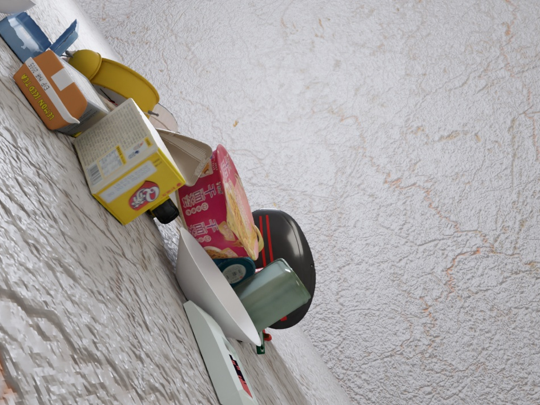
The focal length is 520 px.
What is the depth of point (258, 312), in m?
0.857
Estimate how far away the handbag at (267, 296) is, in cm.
78.6
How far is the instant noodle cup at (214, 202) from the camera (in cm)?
77.7
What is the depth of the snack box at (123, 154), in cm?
56.3
